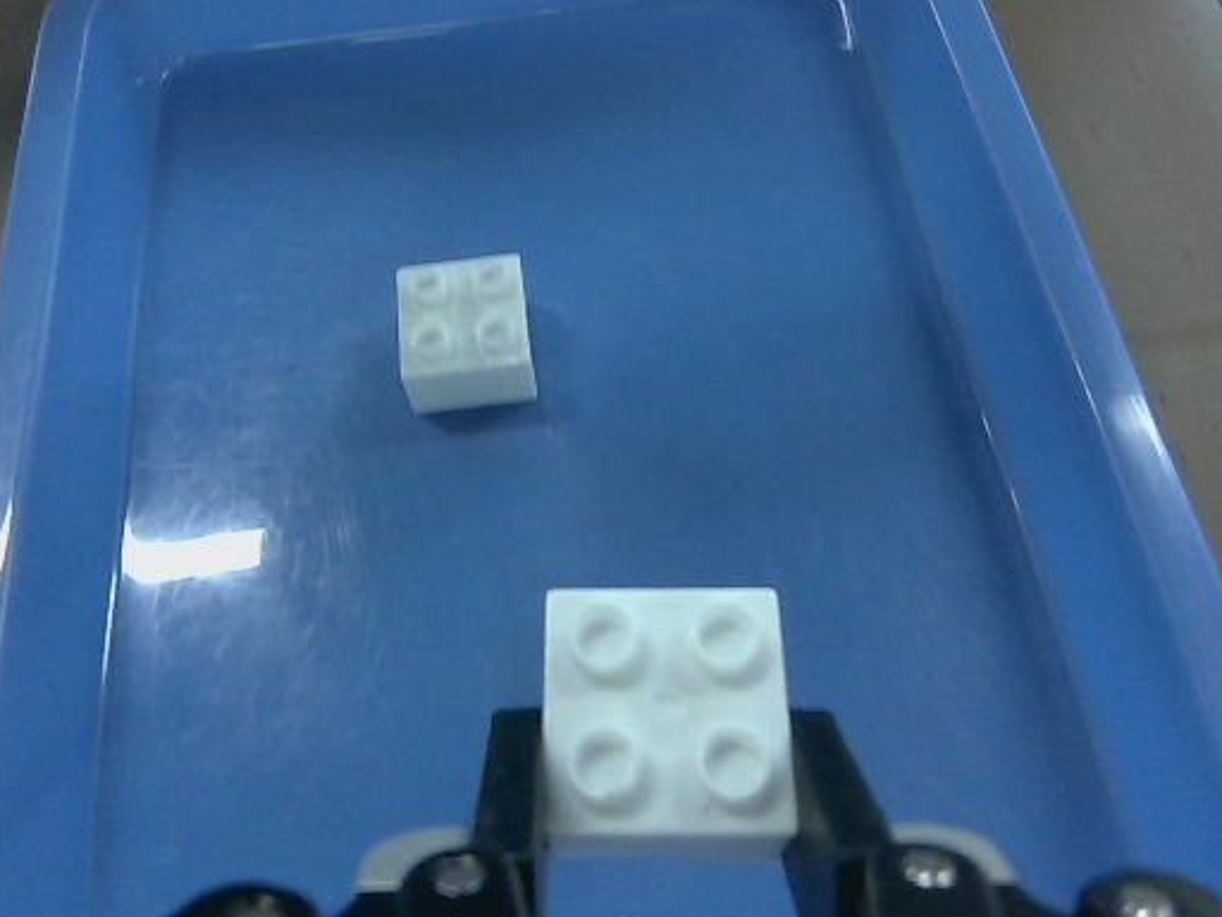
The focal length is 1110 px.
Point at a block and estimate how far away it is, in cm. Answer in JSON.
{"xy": [667, 736], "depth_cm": 14.3}
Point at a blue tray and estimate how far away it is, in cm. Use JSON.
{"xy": [838, 380], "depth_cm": 28.2}
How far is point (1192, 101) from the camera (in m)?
0.323
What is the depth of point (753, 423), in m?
0.277
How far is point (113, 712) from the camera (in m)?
0.248
